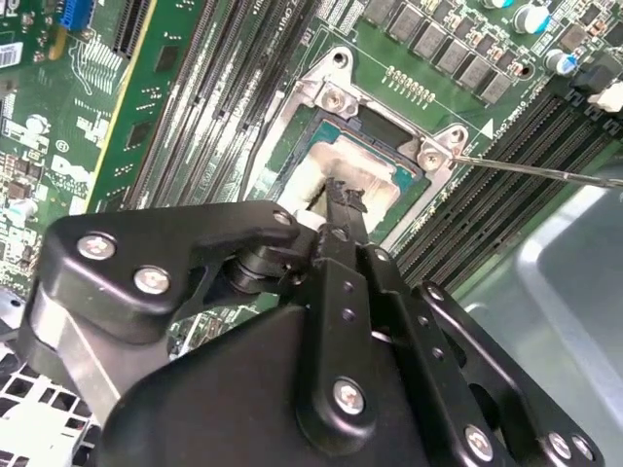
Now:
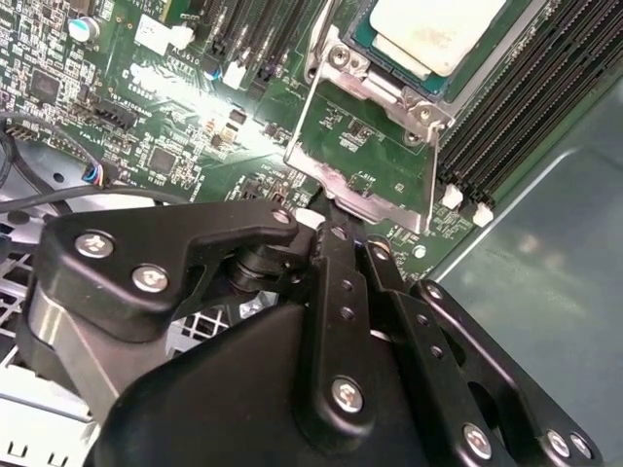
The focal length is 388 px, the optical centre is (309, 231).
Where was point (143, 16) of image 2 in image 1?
[74, 197]
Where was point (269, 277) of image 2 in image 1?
on the gripper
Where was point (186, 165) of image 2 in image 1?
hidden
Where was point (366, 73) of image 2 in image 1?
hidden
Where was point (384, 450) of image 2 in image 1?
on the gripper
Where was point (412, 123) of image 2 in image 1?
hidden
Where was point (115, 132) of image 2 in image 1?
hidden
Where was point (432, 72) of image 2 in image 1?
hidden
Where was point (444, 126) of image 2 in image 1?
hidden
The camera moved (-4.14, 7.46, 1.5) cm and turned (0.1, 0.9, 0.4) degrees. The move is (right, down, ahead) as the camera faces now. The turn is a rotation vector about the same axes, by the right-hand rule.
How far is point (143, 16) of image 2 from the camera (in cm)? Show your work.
In image 1: (74, 197)
Lens distortion: small
Without the rotation = (74, 197) rotated by (-0.1, -0.9, -0.4) degrees = (65, 199)
Parallax in y = 199 − 16 = 183 px
Pixels from centre = 199 − 231 = -32 px
Depth = (focal length × move down − pixels from centre × move ahead) / parallax = (388 × 7.46 − (-32) × 1.5) / 183 = (2894.48 − (-48)) / 183 = 2942.48 / 183 = 16.1 cm
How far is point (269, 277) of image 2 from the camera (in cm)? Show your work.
In image 1: it moves with the camera, so can't triangulate
Estimated depth ≈ 11.2 cm
